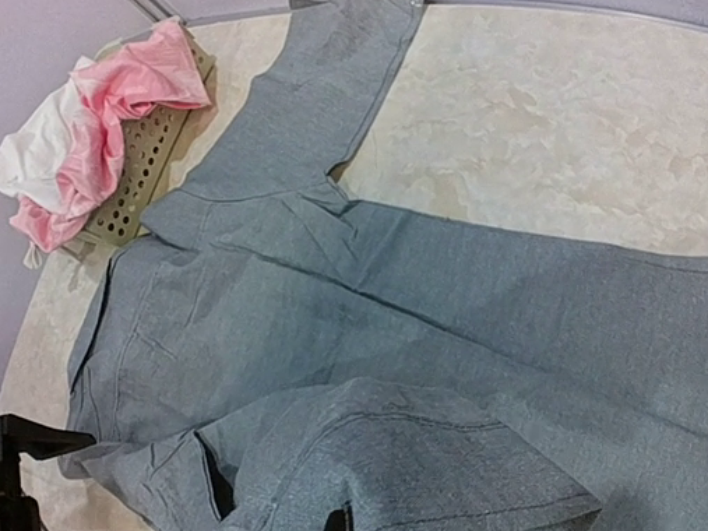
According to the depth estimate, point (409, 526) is 80 mm from the camera.
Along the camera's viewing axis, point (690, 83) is 284 mm out.
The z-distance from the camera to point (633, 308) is 258 mm.
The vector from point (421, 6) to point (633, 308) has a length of 347 mm.
